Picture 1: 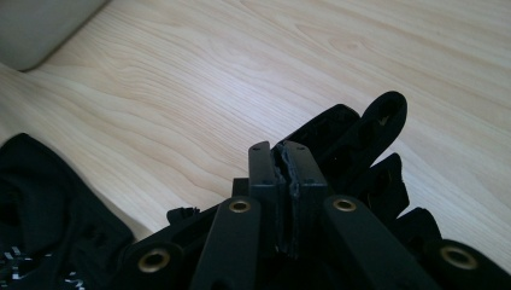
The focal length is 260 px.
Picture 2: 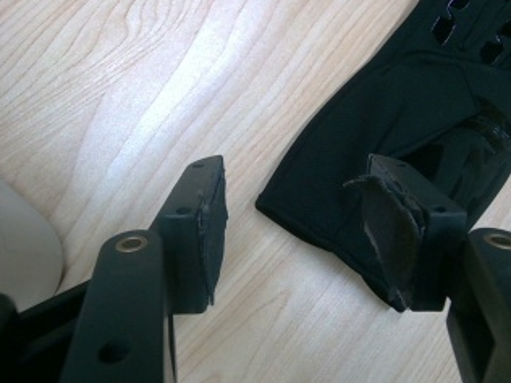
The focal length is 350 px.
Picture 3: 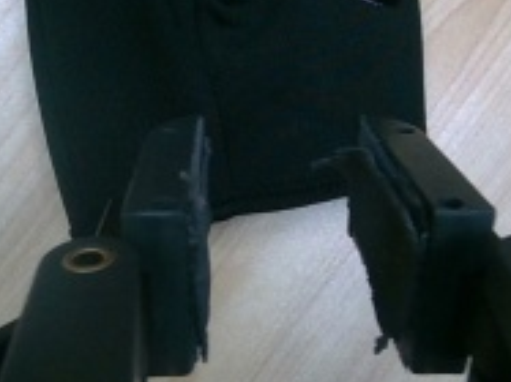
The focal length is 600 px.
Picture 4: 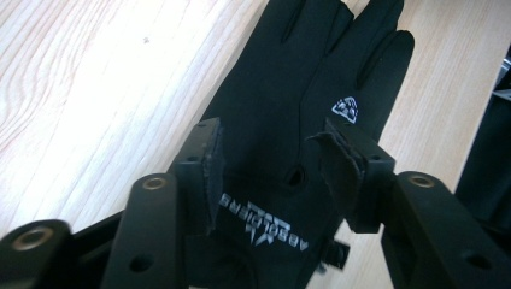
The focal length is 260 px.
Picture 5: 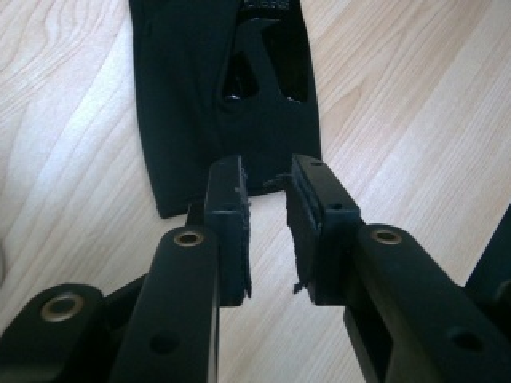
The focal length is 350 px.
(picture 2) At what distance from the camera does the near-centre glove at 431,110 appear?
17.7 centimeters from the camera.
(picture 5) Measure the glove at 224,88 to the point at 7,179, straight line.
roughly 12.1 centimeters
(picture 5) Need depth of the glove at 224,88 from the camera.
18.5 centimeters from the camera.
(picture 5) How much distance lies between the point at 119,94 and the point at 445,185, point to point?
20.2 centimeters or so.
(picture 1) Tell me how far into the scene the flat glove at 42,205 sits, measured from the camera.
The flat glove at 42,205 sits about 21.9 centimeters away.
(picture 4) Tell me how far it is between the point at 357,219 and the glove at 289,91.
My estimate is 9.5 centimeters.
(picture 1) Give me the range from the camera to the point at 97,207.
The camera is 21.6 centimeters from the point at 97,207.
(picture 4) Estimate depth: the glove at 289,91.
About 15.9 centimeters.
